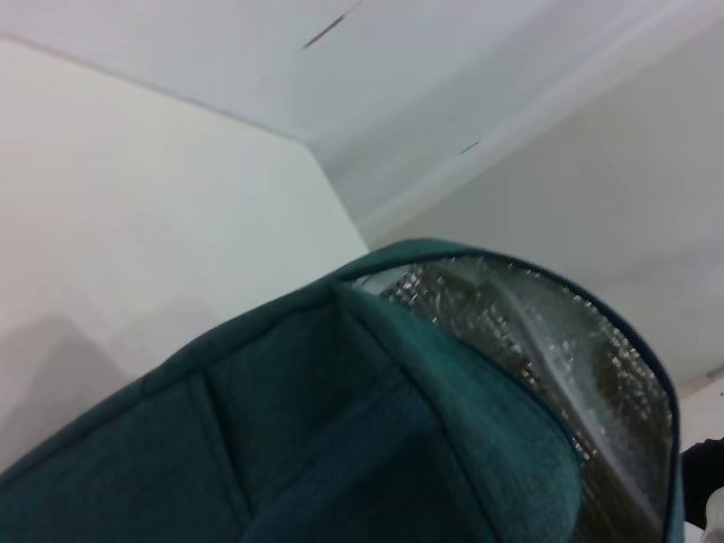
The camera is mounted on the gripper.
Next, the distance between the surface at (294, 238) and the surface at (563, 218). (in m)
about 0.97 m
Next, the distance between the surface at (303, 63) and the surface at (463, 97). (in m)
about 0.40 m
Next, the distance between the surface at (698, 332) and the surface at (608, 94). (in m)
about 0.54 m
